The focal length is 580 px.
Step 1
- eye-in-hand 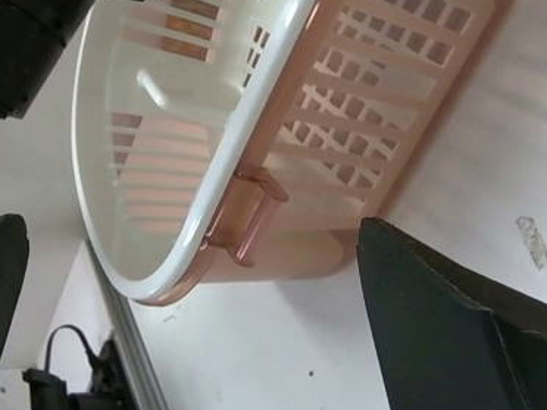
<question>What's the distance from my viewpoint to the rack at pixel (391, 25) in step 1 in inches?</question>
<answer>Around 12.1 in.</answer>
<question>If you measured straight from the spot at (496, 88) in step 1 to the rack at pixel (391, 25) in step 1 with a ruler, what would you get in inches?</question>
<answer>Around 3.9 in.</answer>
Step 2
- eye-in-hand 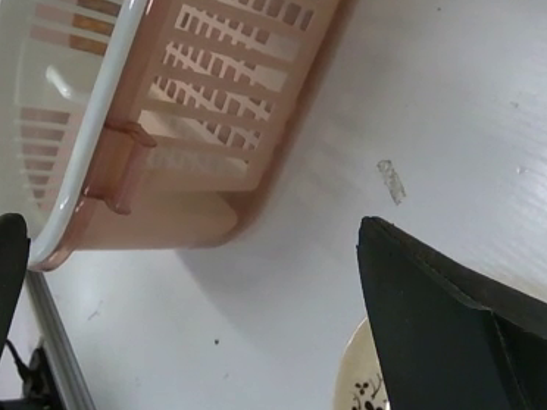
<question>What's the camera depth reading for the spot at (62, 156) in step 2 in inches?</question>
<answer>Around 20.6 in.</answer>
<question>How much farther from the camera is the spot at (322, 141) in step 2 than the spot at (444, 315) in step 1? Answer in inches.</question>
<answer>12.1 in.</answer>
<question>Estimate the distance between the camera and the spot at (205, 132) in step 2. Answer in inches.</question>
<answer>Around 14.4 in.</answer>
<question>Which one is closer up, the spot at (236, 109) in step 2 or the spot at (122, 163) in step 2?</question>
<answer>The spot at (122, 163) in step 2.</answer>
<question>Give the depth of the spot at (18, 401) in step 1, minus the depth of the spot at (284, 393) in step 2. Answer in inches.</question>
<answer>7.6 in.</answer>
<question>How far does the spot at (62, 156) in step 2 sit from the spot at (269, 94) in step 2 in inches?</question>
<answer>Around 9.5 in.</answer>
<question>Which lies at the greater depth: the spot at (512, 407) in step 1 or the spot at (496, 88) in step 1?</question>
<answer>The spot at (496, 88) in step 1.</answer>
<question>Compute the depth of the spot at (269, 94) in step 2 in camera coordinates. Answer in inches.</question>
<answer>Around 15.1 in.</answer>
